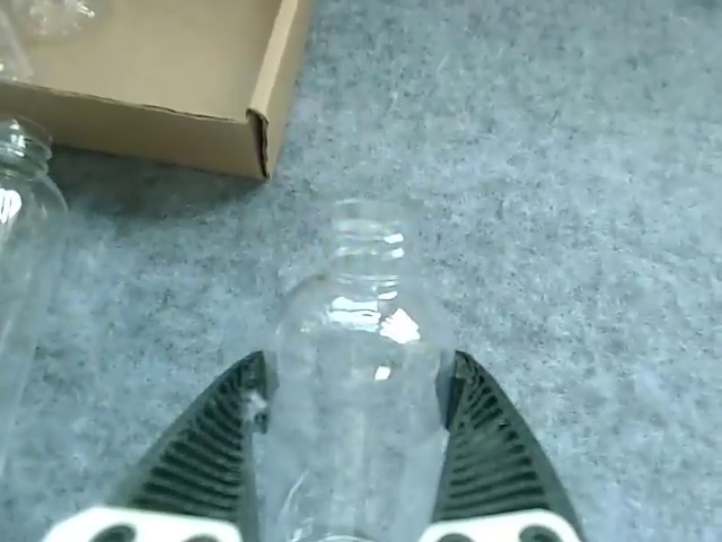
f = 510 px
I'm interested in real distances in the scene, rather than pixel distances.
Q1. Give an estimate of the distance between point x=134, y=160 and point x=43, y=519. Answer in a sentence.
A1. My estimate is 12.3 cm.

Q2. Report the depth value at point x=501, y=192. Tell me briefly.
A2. Approximately 20.5 cm.

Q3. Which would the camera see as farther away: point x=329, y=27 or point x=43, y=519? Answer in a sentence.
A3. Point x=329, y=27 is the farther one.

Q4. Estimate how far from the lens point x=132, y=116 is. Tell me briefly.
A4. Around 16.4 cm.

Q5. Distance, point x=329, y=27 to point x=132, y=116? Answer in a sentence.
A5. It comes to 10.3 cm.

